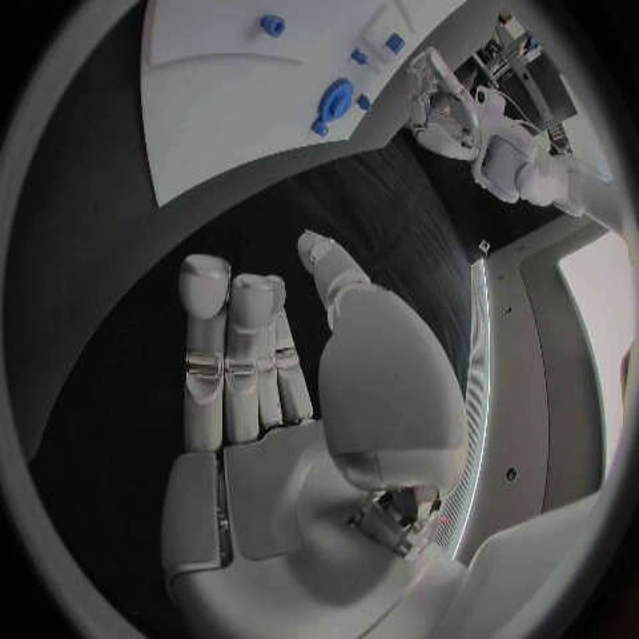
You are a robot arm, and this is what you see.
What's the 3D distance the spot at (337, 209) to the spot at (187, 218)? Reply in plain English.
The direct distance between the spot at (337, 209) and the spot at (187, 218) works out to 87.0 cm.
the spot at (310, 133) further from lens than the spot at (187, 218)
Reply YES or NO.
YES
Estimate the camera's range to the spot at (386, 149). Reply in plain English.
The spot at (386, 149) lies at roughly 142.3 cm from the camera.
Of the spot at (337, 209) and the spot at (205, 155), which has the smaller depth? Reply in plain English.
Of the spot at (337, 209) and the spot at (205, 155), the lower depth value goes to the spot at (205, 155).
